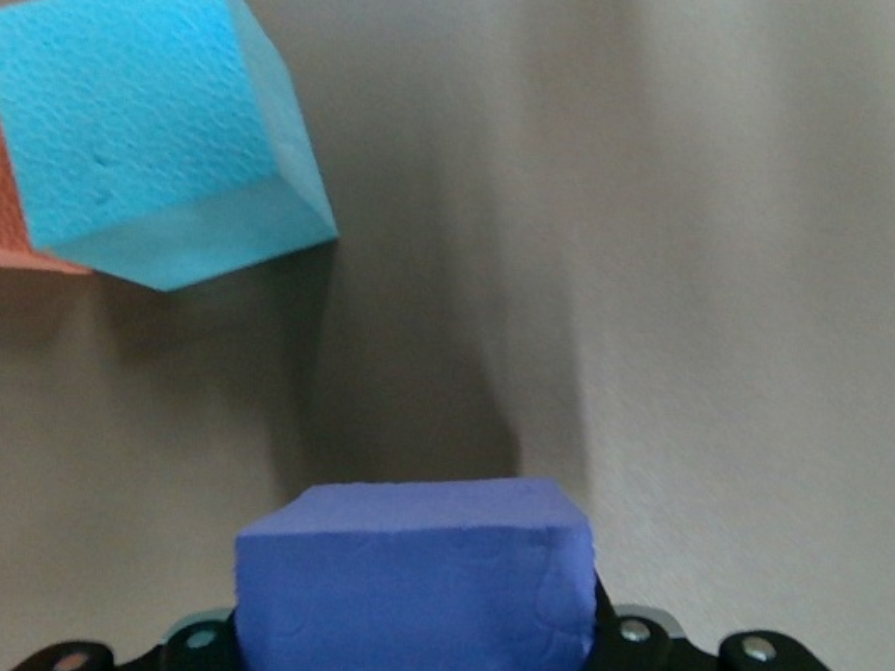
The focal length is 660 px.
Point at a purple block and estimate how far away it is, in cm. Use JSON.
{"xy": [407, 605], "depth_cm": 10.4}
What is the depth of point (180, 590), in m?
0.199
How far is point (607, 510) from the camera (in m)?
0.199
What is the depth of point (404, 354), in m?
0.204
